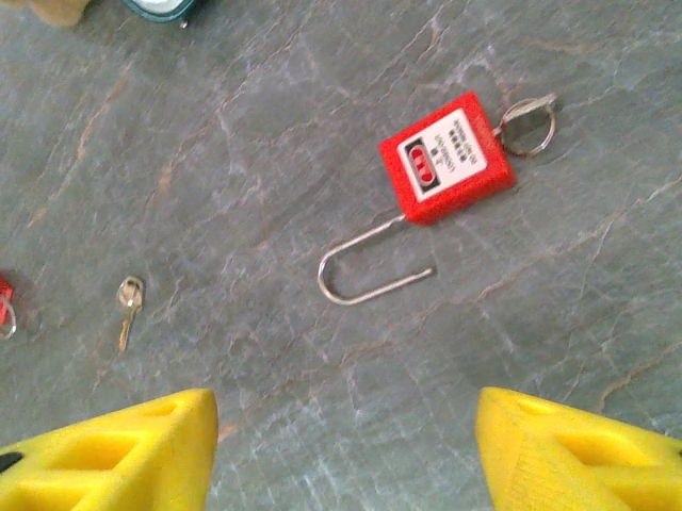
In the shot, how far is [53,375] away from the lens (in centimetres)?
33.3

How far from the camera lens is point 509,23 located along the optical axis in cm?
17.9

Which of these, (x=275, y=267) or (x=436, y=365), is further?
(x=275, y=267)

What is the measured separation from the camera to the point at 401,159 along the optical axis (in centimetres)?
17.7

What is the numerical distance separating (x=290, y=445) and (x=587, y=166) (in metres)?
0.192

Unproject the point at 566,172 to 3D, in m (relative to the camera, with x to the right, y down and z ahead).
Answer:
(0.088, -0.031, 0.164)

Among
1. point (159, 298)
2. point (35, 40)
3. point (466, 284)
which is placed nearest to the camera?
point (466, 284)

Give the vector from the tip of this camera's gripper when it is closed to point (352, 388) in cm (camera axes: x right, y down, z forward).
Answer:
(0.3, 3.1, 11.0)

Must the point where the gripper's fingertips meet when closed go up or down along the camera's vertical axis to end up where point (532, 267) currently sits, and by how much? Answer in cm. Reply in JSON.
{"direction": "up", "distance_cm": 2.9}

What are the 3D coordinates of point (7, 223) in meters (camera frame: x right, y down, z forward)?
(-0.318, -0.027, 0.389)

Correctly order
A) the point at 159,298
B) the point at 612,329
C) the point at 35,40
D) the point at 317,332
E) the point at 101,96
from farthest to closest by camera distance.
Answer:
the point at 35,40
the point at 101,96
the point at 159,298
the point at 317,332
the point at 612,329

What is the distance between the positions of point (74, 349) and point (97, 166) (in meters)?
0.144

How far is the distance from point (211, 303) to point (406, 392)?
0.130 meters

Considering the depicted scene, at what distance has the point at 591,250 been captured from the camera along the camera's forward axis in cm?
15.8

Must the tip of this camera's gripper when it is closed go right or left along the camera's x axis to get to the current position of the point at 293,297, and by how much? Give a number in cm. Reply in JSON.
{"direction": "left", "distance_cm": 2.8}

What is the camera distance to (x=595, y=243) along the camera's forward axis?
0.517 ft

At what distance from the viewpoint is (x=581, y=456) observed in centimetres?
7.2

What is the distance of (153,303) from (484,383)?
216 millimetres

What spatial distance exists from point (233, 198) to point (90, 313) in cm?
16.3

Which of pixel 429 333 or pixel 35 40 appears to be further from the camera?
pixel 35 40

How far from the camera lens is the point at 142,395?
0.914 ft

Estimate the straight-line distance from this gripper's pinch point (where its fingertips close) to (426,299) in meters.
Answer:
0.102

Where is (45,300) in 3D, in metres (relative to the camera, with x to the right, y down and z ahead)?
(-0.253, 0.041, 0.347)

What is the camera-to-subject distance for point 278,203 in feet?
0.765

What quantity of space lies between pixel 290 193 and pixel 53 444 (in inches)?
6.91

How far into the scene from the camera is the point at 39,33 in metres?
0.385

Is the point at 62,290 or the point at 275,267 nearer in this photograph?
the point at 275,267
